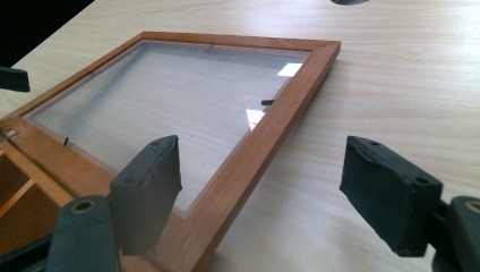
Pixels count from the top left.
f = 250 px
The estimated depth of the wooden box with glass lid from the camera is 8.7 in.
